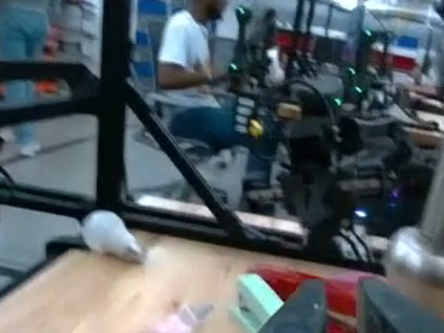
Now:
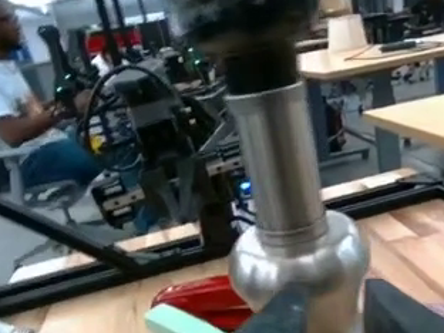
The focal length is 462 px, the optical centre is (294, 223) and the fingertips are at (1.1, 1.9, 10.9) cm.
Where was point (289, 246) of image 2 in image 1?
[436, 248]
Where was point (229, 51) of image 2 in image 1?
out of view
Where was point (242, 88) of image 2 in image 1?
out of view
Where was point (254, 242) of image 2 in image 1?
[410, 236]
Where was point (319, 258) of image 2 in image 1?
out of view
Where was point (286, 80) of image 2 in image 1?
out of view
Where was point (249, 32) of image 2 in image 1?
out of view
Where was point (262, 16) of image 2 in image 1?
out of view
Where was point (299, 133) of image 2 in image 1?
out of view
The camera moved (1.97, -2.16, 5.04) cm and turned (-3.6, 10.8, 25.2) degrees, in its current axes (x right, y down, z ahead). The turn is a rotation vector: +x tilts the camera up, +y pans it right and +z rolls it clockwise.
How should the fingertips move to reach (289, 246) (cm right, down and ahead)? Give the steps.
Same point in image 1: (436, 248)
Lens distortion: small
Without the rotation = (436, 248) rotated by (3.6, -10.8, -25.2) degrees = (339, 177)
Parallax in y = 177 - 246 = -69 px
Pixels from centre = 177 - 223 = -46 px
Depth = (focal length * move down - pixels from centre * move ahead) / parallax = (462 * (-2.16) - (-46) * 5.04) / (-69) = (-997.92 - (-231.84)) / (-69) = -766.08 / (-69) = 11.1 cm
Right of the camera = (x - centre x) * depth / focal length = (289 - 294) * 11.1 / 462 = -0.1 cm
Down from the camera = (y - centre y) * depth / focal length = (246 - 223) * 11.1 / 462 = 0.6 cm
Offset = (right, down, depth) - fingertips = (-0.1, 0.6, 11.1) - (1.1, 1.9, 10.9) = (-1.2, -1.3, 0.2) cm
Would closing now pinch that exact spot? maybe
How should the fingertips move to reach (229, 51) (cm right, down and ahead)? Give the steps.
Same point in image 1: out of view, so can't triangulate
Depth by eye: about 10.0 cm
Right of the camera = (x - centre x) * depth / focal length = (229 - 294) * 10.0 / 462 = -1.4 cm
Down from the camera = (y - centre y) * depth / focal length = (51 - 223) * 10.0 / 462 = -3.7 cm
Offset = (right, down, depth) - fingertips = (-1.4, -3.7, 10.0) - (1.1, 1.9, 10.9) = (-2.5, -5.6, -0.9) cm
Would closing now pinch that exact spot? no
